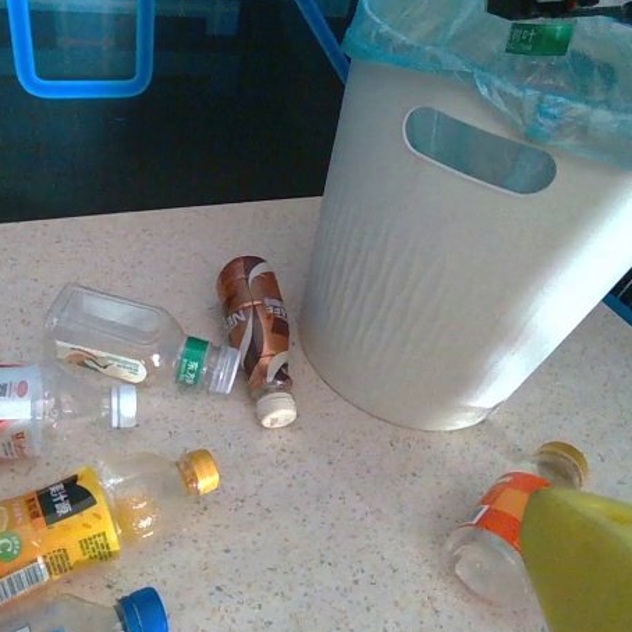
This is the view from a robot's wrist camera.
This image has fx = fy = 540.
Measured from the gripper's fingertips, which is farther: the orange-label bottle at (61,519) or the green-cap bottle at (132,338)? Answer in JSON.
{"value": "green-cap bottle"}
Name the object, the orange bottle at (493,528) or the brown-label bottle at (254,318), that is closer to the gripper's fingertips. Answer in JSON.
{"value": "orange bottle"}
Seen in the photo, is the brown-label bottle at (254,318) positioned left or right of the blue-cap bottle at (96,627)? Answer in JSON.
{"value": "right"}
In the camera image, is the blue-cap bottle at (96,627) up or down from the orange bottle at (493,528)? Answer in JSON.
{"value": "down"}
Would getting the brown-label bottle at (254,318) to the blue-cap bottle at (96,627) involve moving it closer to the camera or farther from the camera? Answer in JSON.
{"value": "closer"}
